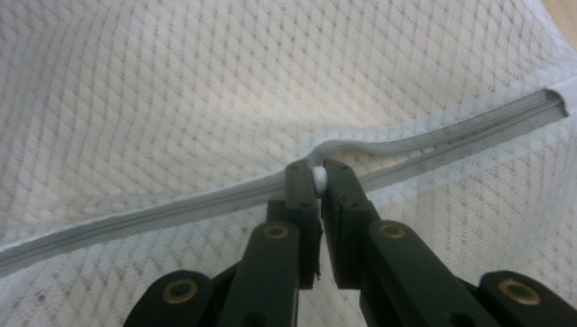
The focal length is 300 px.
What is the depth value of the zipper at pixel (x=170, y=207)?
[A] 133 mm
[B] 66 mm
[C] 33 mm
[A] 133 mm
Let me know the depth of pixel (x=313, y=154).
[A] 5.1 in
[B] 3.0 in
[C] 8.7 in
[A] 5.1 in
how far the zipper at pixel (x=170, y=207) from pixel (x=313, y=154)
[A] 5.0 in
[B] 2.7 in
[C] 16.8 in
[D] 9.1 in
[B] 2.7 in
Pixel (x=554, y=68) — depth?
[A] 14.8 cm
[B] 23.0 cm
[A] 14.8 cm
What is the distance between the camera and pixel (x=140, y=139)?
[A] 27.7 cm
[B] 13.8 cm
[B] 13.8 cm
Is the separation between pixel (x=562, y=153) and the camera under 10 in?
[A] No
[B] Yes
[B] Yes
